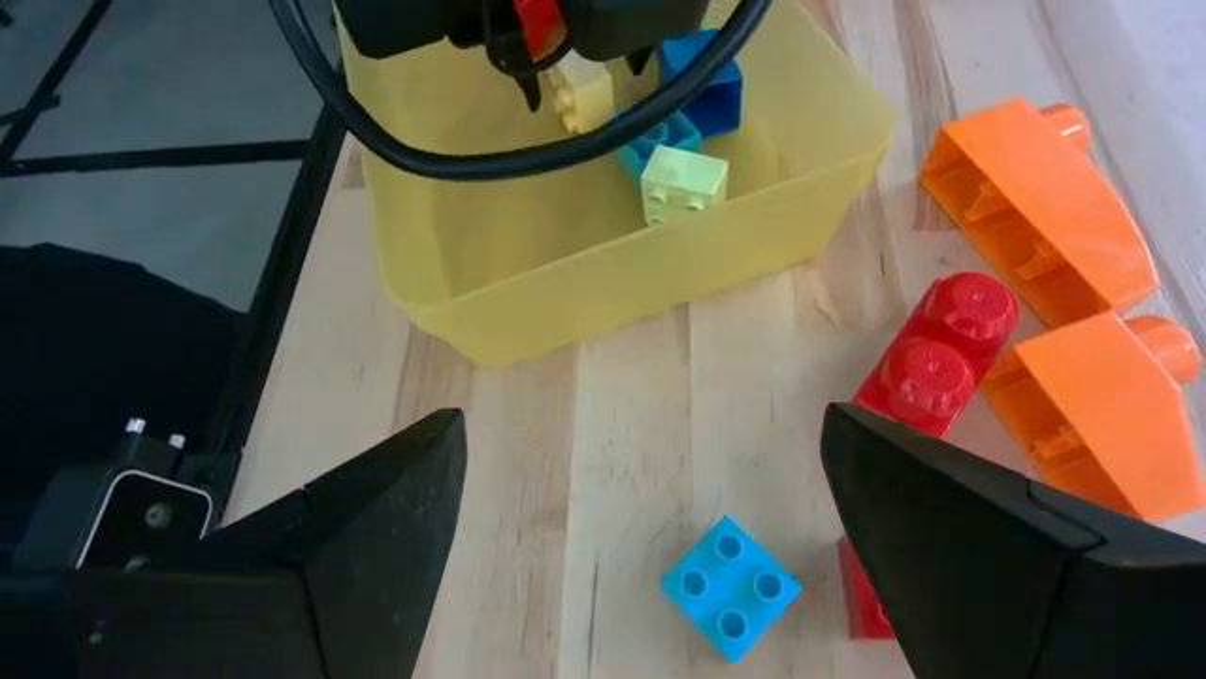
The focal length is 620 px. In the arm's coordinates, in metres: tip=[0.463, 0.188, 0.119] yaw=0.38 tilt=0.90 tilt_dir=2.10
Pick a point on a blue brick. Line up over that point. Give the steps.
Blue brick: pixel (732, 585)
Going straight down, the gripper lands at: (694, 551)
Gap right in the picture ≈ 0.010 m
Gap up in the picture ≈ -0.010 m
Picture right, in the arm's axes = (cos(yaw), sin(yaw)) = (cos(0.38), sin(0.38)) = (0.929, 0.371)
Picture up, in the arm's axes = (-sin(yaw), cos(yaw)) = (-0.371, 0.929)
Move = gap right * picture right + gap up * picture up = 0.010 * (0.929, 0.371) + (-0.010) * (-0.371, 0.929) = (0.013, -0.006) m
New position = tip + move = (0.463, 0.188) + (0.013, -0.006) = (0.476, 0.182) m
Length of the move = sqrt(0.013^2 + (-0.006)^2) = 0.014 m
Already lined up (within 0.02 m)? 0.014 < 0.02, so yes
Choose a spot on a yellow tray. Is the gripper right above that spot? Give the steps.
Yellow tray: pixel (622, 246)
Going straight down, the gripper lands at: (694, 551)
Gap right in the picture ≈ -0.015 m
Gap up in the picture ≈ 0.093 m
Picture right, in the arm's axes = (cos(yaw), sin(yaw)) = (cos(0.38), sin(0.38)) = (0.929, 0.371)
Picture up, in the arm's axes = (-sin(yaw), cos(yaw)) = (-0.371, 0.929)
Move = gap right * picture right + gap up * picture up = -0.015 * (0.929, 0.371) + 0.093 * (-0.371, 0.929) = (-0.048, 0.081) m
New position = tip + move = (0.463, 0.188) + (-0.048, 0.081) = (0.415, 0.269) m
Length of the move = sqrt((-0.048)^2 + 0.081^2) = 0.094 m
Lined up (within 0.02 m)? 0.094 >= 0.02, so no
